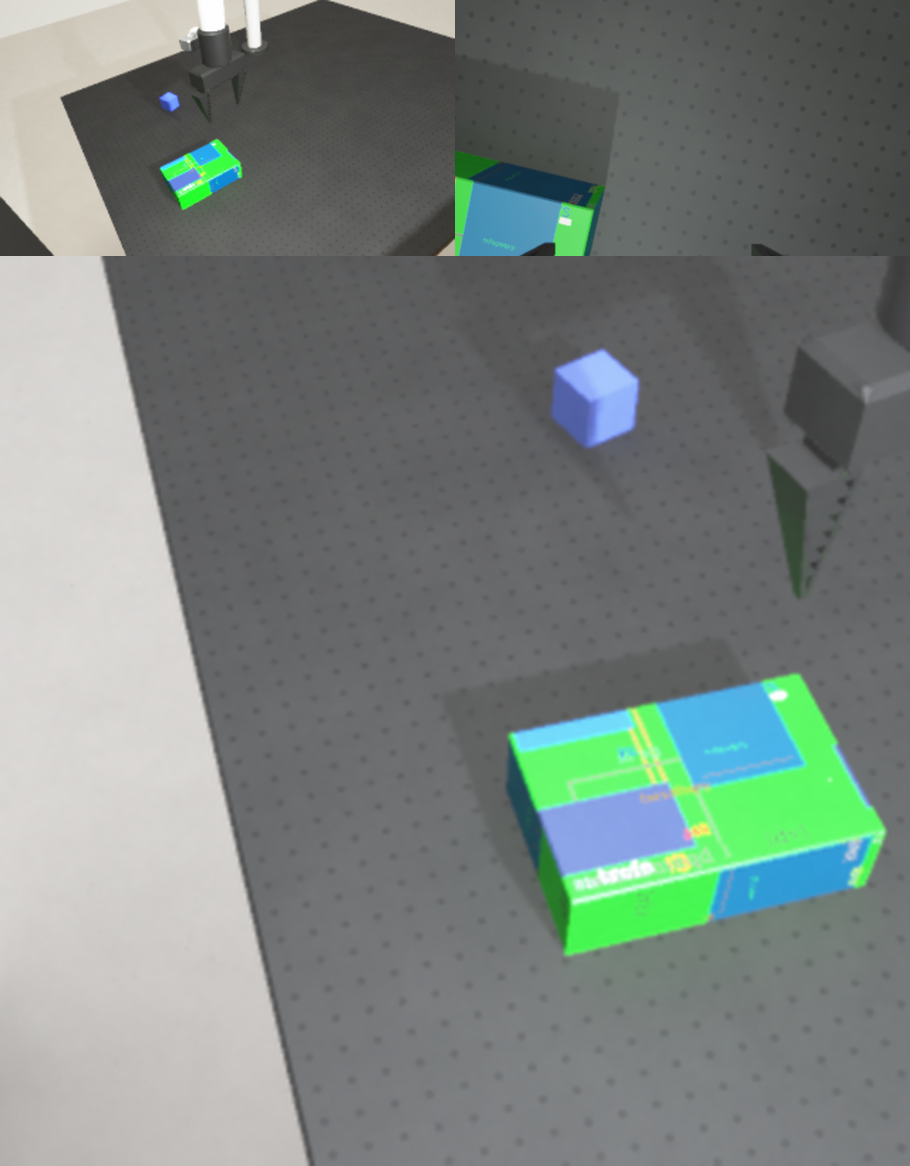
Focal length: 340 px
From the fingertips, the distance to the box at (463, 232) comes to 12.4 cm.
